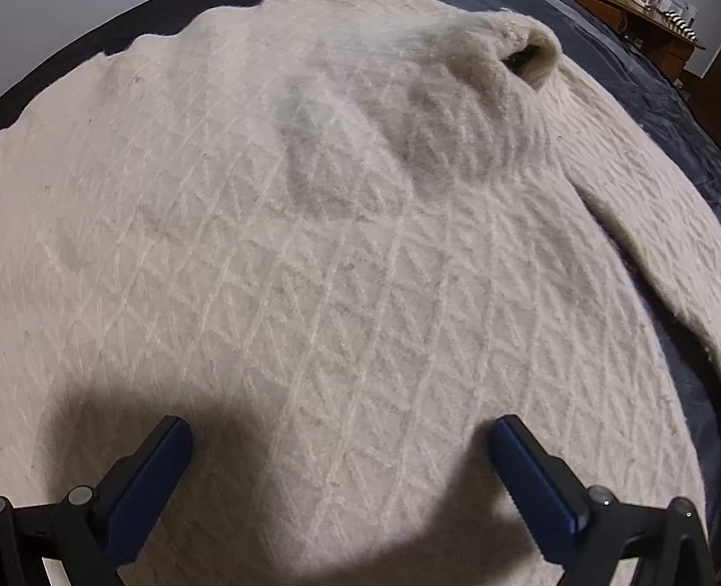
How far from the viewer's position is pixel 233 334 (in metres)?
0.108

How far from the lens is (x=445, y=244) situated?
0.401 feet

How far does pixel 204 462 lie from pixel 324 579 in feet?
0.175

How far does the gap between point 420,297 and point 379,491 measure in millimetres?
62

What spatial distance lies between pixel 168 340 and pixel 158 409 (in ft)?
0.078

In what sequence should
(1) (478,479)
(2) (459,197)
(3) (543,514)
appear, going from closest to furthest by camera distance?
(3) (543,514) → (1) (478,479) → (2) (459,197)

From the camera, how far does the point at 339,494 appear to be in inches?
3.66

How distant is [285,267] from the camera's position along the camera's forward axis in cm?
11.6

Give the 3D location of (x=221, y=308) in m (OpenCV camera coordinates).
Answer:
(-0.046, 0.005, 0.111)

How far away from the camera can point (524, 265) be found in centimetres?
12.2

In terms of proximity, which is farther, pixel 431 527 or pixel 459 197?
pixel 459 197

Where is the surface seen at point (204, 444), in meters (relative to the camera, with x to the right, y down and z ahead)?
(-0.049, 0.047, 0.097)

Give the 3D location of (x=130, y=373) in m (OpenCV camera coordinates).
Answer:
(-0.080, 0.027, 0.102)

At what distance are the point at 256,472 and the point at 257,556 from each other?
0.095 ft

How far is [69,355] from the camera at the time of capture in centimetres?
10.2

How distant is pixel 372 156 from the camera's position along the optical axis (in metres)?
0.128

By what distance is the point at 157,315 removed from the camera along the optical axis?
4.30 inches

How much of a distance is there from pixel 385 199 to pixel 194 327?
0.080 meters

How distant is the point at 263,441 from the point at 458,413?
0.200ft

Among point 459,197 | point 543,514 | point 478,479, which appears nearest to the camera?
point 543,514

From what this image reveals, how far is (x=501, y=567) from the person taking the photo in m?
0.082

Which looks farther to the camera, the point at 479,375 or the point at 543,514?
the point at 479,375
